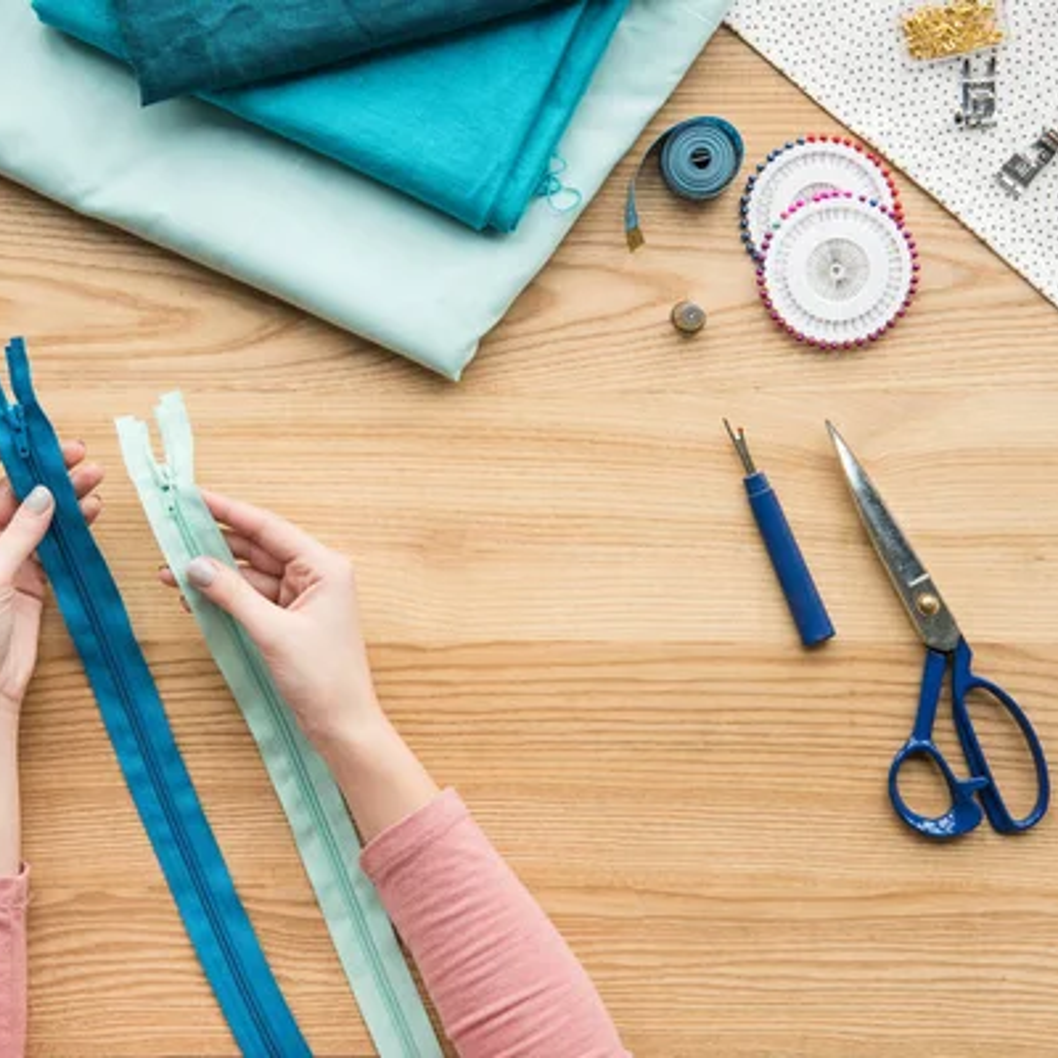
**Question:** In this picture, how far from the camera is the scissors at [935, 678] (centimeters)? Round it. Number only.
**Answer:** 105

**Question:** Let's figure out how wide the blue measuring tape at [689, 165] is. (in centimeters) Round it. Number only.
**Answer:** 4

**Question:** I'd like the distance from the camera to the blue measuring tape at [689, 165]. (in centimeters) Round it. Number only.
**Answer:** 105

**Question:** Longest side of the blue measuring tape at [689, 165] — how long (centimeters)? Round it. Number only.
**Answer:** 7

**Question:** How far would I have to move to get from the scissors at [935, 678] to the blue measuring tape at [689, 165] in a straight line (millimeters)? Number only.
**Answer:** 280

